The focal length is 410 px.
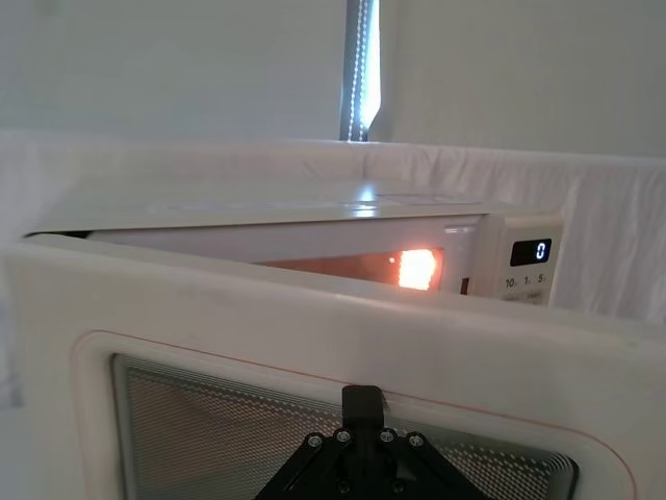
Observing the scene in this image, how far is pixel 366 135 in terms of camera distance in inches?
35.34

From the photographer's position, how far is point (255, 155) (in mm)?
574

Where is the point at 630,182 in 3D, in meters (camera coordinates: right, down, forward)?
(0.656, -0.150, 0.913)

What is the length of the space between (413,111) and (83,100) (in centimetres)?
64.7

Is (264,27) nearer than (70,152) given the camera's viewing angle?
No

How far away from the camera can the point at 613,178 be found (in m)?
0.895

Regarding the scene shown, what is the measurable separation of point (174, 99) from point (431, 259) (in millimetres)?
619

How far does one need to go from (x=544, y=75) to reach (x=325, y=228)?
0.951 meters

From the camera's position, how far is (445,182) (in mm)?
723

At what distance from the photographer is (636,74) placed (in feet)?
3.364

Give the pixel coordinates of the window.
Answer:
[208,439]

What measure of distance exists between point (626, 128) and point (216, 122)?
1.037 m

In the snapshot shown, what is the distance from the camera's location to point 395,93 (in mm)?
899

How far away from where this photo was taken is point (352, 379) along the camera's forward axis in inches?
6.85

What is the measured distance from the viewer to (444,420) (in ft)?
0.558

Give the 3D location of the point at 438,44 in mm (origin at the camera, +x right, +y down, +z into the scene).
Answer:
(222, -448, 892)

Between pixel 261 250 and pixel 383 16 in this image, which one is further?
pixel 383 16

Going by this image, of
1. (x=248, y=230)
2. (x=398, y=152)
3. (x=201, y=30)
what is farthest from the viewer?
(x=201, y=30)
